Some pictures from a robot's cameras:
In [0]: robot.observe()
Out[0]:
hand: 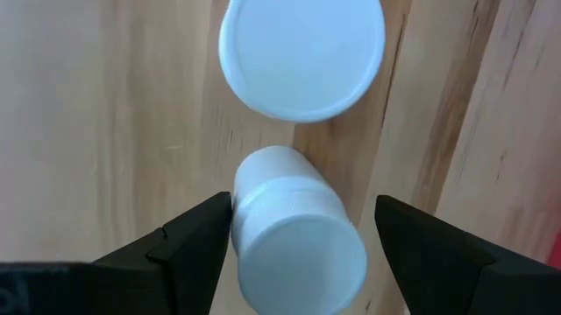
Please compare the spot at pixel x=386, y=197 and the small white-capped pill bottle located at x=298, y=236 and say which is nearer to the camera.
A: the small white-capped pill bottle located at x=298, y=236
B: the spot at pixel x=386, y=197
A: the small white-capped pill bottle located at x=298, y=236

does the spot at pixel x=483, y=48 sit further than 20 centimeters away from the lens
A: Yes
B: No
B: No

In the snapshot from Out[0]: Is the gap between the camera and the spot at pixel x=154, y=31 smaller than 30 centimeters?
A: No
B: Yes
B: Yes

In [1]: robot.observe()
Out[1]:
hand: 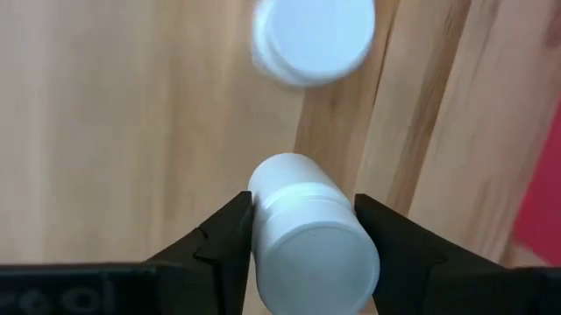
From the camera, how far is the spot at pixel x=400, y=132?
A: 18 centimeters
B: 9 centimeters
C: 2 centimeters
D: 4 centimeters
A: 18 centimeters

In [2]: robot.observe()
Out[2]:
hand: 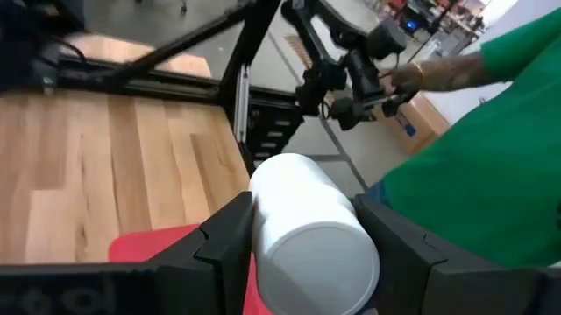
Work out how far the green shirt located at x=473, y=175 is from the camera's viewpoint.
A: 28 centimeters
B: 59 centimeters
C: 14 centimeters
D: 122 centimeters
B: 59 centimeters

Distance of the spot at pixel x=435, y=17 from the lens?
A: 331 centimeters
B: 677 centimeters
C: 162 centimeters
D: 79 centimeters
A: 331 centimeters

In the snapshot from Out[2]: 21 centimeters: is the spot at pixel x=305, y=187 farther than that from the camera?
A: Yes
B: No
B: No

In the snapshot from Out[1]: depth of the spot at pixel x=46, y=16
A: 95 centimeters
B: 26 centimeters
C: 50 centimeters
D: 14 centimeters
D: 14 centimeters

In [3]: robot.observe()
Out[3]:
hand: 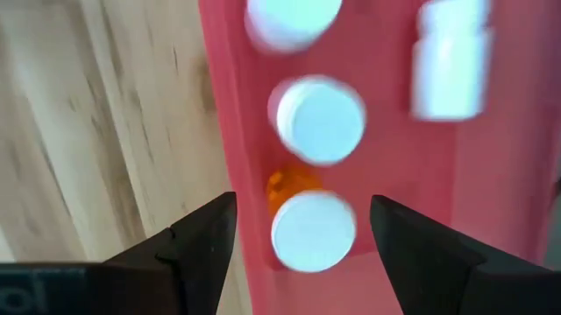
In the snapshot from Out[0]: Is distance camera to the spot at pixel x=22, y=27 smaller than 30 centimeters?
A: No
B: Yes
B: Yes

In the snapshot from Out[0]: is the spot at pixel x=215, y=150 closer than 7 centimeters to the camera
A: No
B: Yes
A: No

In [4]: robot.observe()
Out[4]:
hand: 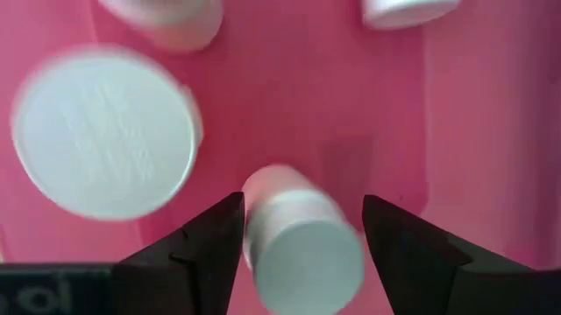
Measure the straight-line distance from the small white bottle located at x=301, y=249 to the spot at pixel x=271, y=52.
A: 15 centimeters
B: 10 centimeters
B: 10 centimeters

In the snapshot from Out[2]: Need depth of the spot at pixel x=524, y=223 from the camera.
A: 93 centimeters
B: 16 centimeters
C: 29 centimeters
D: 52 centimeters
D: 52 centimeters

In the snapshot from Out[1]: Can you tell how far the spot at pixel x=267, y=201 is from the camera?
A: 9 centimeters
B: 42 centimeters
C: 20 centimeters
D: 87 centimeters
A: 9 centimeters

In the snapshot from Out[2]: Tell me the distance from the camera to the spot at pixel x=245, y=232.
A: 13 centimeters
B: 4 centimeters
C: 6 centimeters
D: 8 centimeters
D: 8 centimeters

